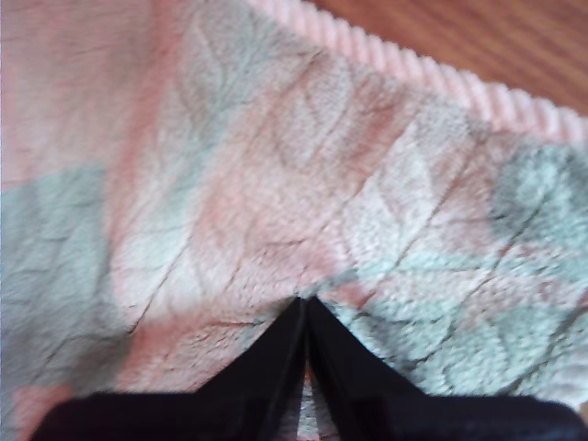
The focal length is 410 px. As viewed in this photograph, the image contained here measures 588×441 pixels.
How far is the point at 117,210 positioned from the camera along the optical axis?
156 mm

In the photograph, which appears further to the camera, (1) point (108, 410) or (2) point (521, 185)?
(2) point (521, 185)

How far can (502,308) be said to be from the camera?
0.110 metres

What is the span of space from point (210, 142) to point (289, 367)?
0.086 metres

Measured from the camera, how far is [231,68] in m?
0.145

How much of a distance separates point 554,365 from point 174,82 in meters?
0.148

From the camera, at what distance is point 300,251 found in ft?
0.423

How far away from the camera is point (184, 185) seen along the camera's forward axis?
14.7cm

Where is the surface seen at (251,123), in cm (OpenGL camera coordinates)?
(-1.7, 3.4, -14.2)

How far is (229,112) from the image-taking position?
14.5cm

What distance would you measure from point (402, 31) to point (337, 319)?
0.286ft

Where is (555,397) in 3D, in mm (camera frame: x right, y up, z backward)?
(64, -44, -104)

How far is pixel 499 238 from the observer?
111 mm

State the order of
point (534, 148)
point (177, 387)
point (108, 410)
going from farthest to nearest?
point (177, 387) → point (534, 148) → point (108, 410)

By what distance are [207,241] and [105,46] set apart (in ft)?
0.302

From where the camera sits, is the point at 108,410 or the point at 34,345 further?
the point at 34,345

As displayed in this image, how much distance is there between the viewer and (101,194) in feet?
0.527

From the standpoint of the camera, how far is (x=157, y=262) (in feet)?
0.486

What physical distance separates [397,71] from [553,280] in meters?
0.073

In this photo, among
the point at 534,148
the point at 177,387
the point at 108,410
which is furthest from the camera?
the point at 177,387

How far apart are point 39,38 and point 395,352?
19.2cm

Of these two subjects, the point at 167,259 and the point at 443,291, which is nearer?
the point at 443,291

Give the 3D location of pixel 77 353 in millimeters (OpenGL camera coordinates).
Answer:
(-83, -49, -157)
